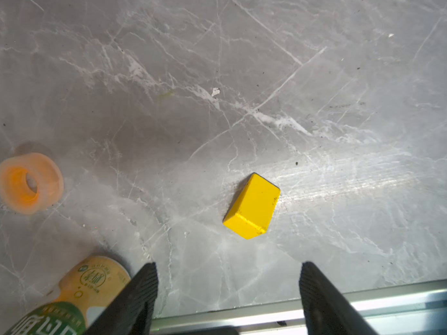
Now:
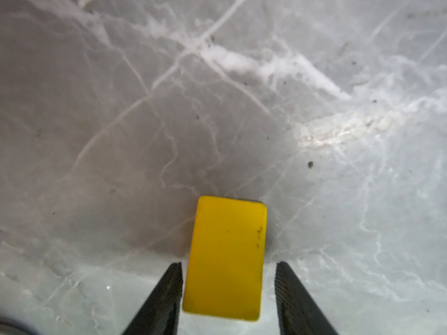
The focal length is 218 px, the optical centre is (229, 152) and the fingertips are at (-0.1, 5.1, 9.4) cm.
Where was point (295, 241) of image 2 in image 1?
[290, 206]
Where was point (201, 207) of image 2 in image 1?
[252, 177]
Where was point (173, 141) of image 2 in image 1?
[236, 149]
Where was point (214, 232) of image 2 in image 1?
[256, 192]
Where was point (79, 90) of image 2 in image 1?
[202, 125]
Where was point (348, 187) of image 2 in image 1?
[314, 175]
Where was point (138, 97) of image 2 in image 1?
[225, 129]
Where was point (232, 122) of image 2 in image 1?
[263, 142]
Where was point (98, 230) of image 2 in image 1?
[190, 193]
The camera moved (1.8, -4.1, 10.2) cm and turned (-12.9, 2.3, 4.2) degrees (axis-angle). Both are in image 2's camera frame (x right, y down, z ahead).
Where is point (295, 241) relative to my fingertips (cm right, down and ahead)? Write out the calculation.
Match in image 1: (290, 206)
Lens distortion: small
Without the rotation = (290, 206) rotated by (12.9, -2.3, -4.2) degrees = (281, 152)
Shift in y = 152 - 241 = -89 px
Pixels from centre = 152 - 152 = 0 px
Depth = (focal length * move down - pixels from centre * move ahead) / shift = (218 * (-4.1) - 0 * 10.2) / (-89) = (-893.8 - 0) / (-89) = -893.8 / (-89) = 10.0 cm
Right of the camera: about 3.1 cm
Down from the camera: about 3.9 cm
From the fingertips = (right, down, depth) - fingertips = (3.1, 3.9, 10.0) - (-0.1, 5.1, 9.4) = (3.2, -1.2, 0.6) cm
Between the fingers? maybe
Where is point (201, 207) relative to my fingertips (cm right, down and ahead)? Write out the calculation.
Match in image 1: (252, 177)
Lens distortion: small
Without the rotation = (252, 177) rotated by (12.9, -2.3, -4.2) degrees = (243, 126)
Shift in y = 126 - 207 = -81 px
Pixels from centre = 126 - 152 = -26 px
Depth = (focal length * move down - pixels from centre * move ahead) / shift = (218 * (-4.1) - (-26) * 10.2) / (-81) = (-893.8 - (-265.2)) / (-81) = -628.6 / (-81) = 7.8 cm
Right of the camera = (x - centre x) * depth / focal length = (201 - 229) * 7.8 / 218 = -1.0 cm
Down from the camera = (y - centre y) * depth / focal length = (207 - 152) * 7.8 / 218 = 2.0 cm
From the fingertips = (right, down, depth) - fingertips = (-1.0, 2.0, 7.8) - (-0.1, 5.1, 9.4) = (-0.9, -3.1, -1.6) cm
Between the fingers? no
